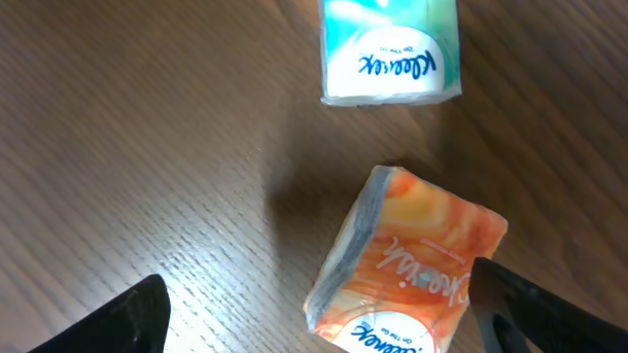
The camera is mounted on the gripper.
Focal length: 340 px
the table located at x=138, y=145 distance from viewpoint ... 0.151 m
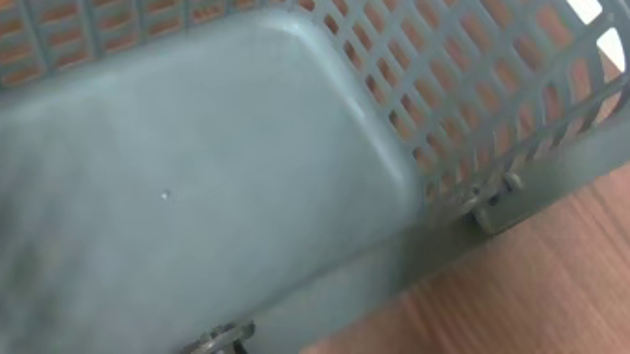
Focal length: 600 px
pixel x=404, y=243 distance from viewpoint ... 0.187 m
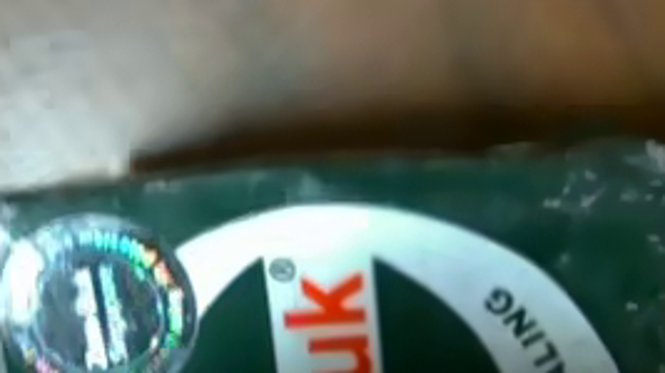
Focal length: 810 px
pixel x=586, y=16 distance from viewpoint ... 0.090 m
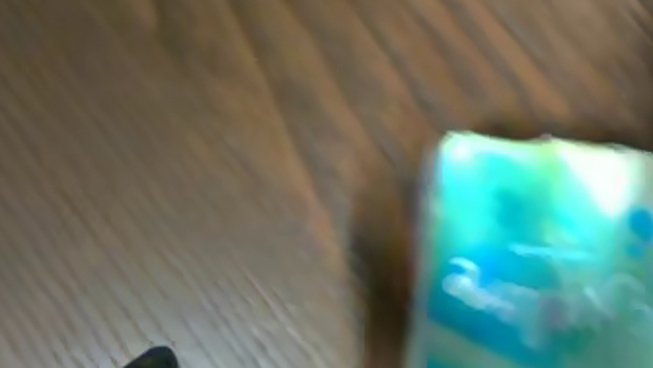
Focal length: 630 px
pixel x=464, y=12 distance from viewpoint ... 0.157 m
